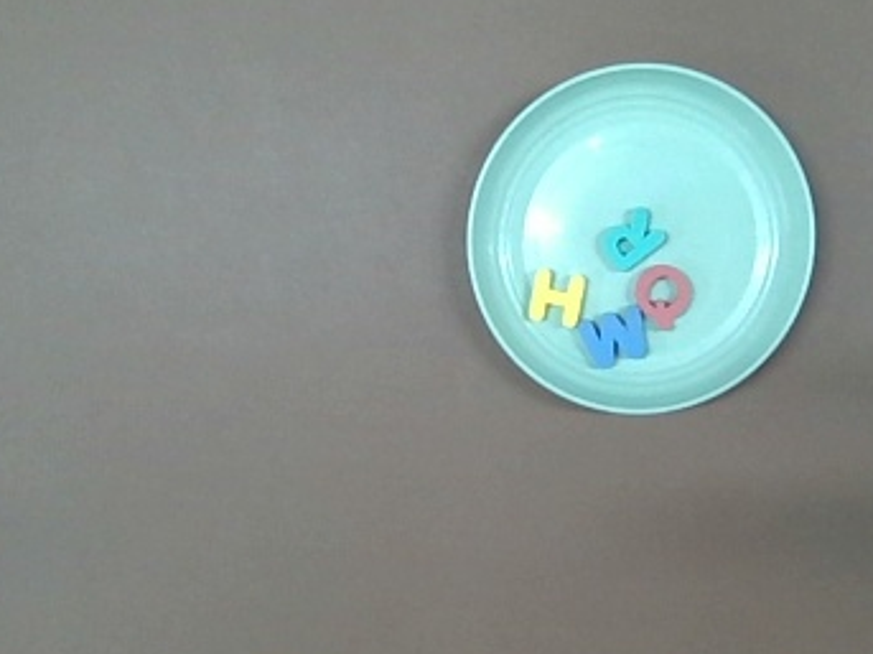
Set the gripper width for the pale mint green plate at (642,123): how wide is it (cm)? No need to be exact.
20
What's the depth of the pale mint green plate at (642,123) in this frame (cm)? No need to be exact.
58
